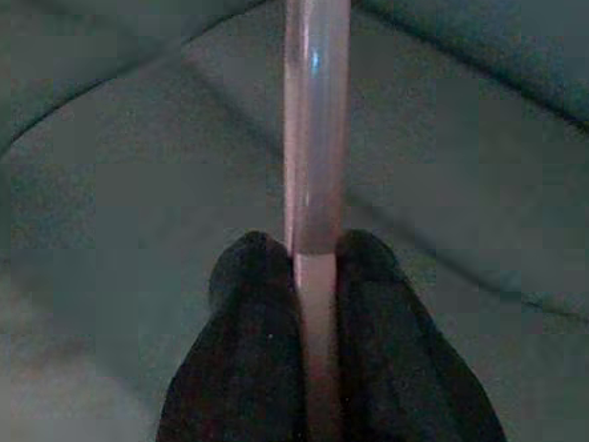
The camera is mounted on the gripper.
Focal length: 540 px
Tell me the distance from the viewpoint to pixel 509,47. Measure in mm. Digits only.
597
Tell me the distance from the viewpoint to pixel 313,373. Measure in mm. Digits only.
71
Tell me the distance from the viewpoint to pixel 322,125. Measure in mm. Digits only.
82
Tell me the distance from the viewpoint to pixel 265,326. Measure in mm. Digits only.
68
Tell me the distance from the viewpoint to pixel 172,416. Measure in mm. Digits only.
60
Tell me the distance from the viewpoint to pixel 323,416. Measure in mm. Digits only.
69
